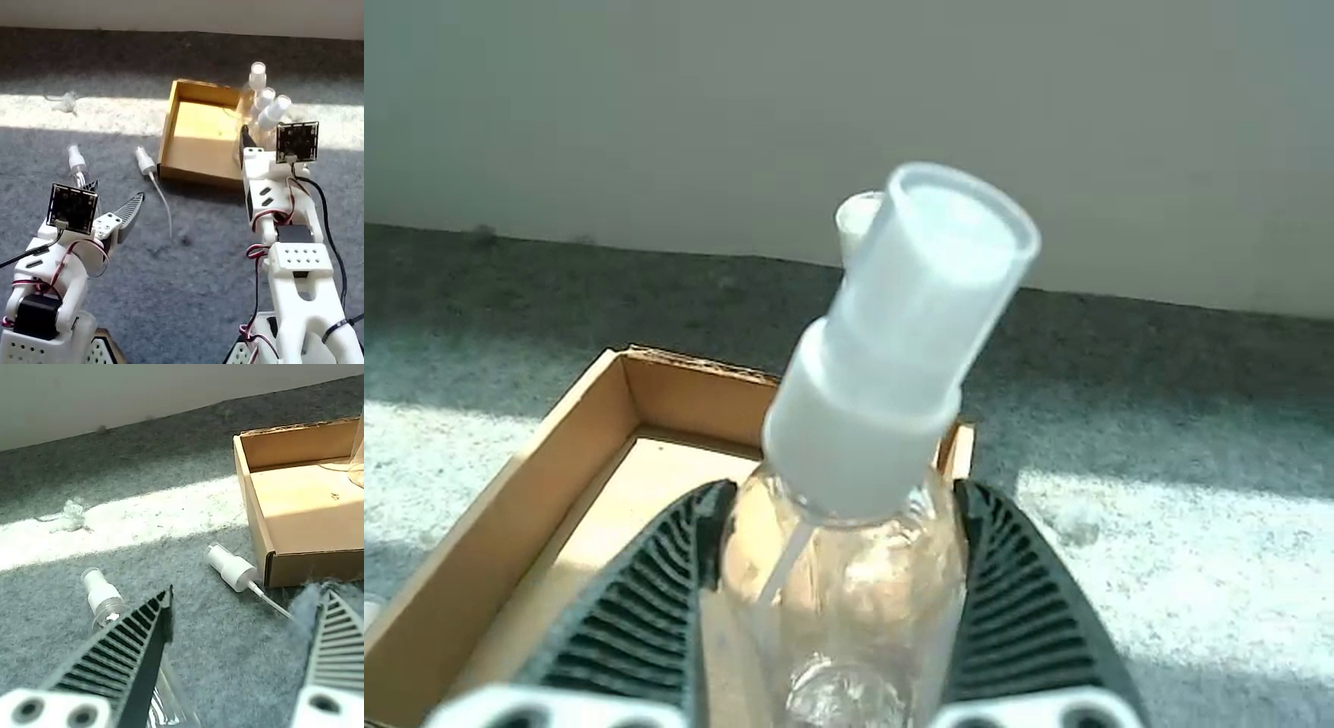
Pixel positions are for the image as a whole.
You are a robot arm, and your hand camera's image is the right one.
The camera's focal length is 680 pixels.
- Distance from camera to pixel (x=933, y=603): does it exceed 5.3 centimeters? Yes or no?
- yes
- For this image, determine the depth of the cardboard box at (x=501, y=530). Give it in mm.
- ~230 millimeters
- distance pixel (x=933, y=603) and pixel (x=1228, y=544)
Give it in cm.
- ~22.2 centimeters
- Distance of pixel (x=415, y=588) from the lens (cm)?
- ~19.6 centimeters
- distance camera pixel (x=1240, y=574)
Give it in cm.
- ~27.0 centimeters
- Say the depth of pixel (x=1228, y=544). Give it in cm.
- ~28.1 centimeters
